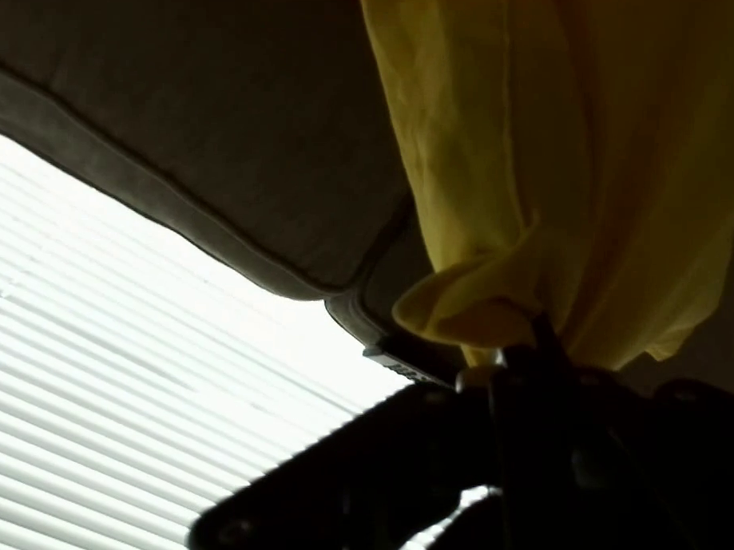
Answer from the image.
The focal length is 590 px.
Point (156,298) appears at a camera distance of 732 mm.
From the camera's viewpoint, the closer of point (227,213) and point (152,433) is point (227,213).
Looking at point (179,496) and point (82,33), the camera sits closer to point (82,33).
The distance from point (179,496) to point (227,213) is 382 mm.
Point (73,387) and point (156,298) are 131 mm apart.
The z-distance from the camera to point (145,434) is 721 mm.
